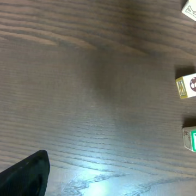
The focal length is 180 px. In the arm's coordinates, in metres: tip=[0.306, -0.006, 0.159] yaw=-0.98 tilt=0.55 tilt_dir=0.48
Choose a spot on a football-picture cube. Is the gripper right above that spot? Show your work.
Football-picture cube: at (193, 85)
Where the gripper would land: (115, 130)
Offset right in the picture ≈ 0.104 m
Offset up in the picture ≈ 0.064 m
Picture right, in the arm's axes = (cos(yaw), sin(yaw)) = (cos(-0.98), sin(-0.98)) = (0.557, -0.830)
Picture up, in the arm's axes = (-sin(yaw), cos(yaw)) = (0.830, 0.557)
Move = offset right * picture right + offset up * picture up = 0.104 * (0.557, -0.830) + 0.064 * (0.830, 0.557) = (0.111, -0.051) m
Goal = tip + move = (0.306, -0.006) + (0.111, -0.051) = (0.417, -0.057) m
Distance to move = sqrt(0.111^2 + (-0.051)^2) = 0.122 m
Lined up (within 0.02 m)? 0.122 >= 0.02, so no
